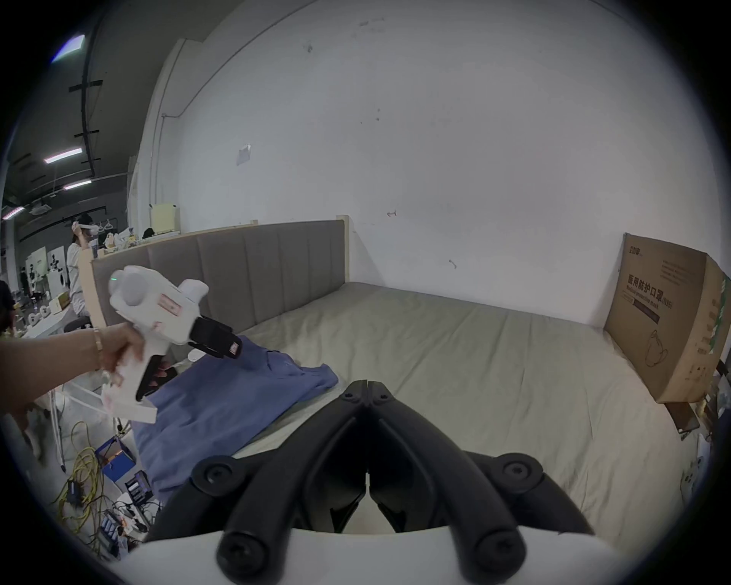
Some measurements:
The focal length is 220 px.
### Please tell me the depth of the spot at (194, 331) as seen from the camera. Give it in cm. Number only.
30.2

### Would you say the spot at (402, 378) or the spot at (380, 278) is farther from the camera?
spot at (380, 278)

### Which is farther from the spot the photo was taken from, the spot at (430, 124) or the spot at (506, 409)?
spot at (430, 124)

### Compare the spot at (455, 342) with the spot at (417, 204): which one is closer to the camera?
spot at (455, 342)

### Distance between the spot at (417, 204) and the spot at (194, 331) please
Give it in cm. Number only.
101.7

